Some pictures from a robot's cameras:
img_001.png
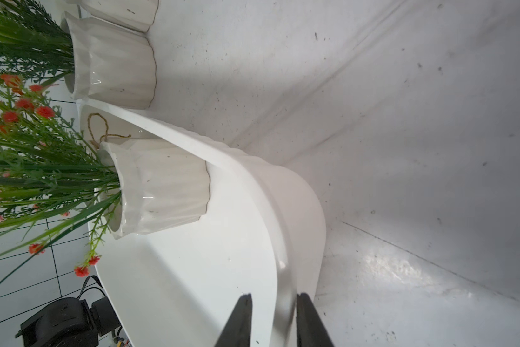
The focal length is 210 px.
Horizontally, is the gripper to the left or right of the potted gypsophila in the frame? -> right
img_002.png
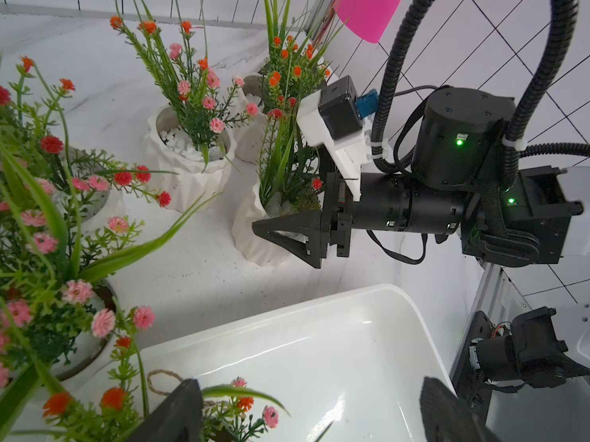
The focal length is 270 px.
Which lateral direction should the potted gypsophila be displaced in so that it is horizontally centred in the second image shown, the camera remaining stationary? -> right
